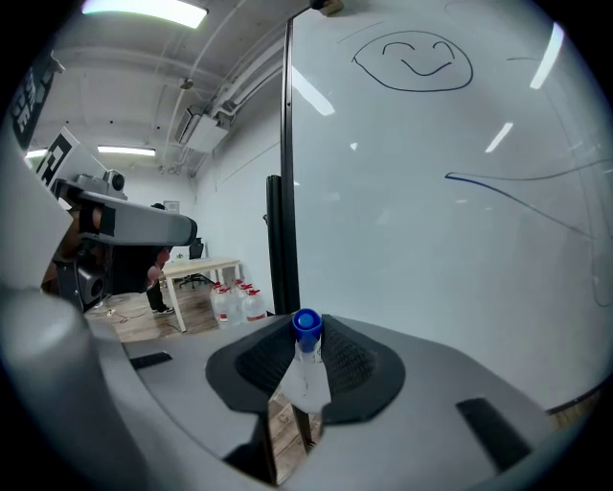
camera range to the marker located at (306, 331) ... 0.1 metres
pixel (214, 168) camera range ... 2.6 metres
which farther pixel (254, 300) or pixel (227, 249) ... pixel (227, 249)
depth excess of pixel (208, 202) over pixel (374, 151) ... 2.8 metres
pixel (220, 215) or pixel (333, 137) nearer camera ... pixel (333, 137)
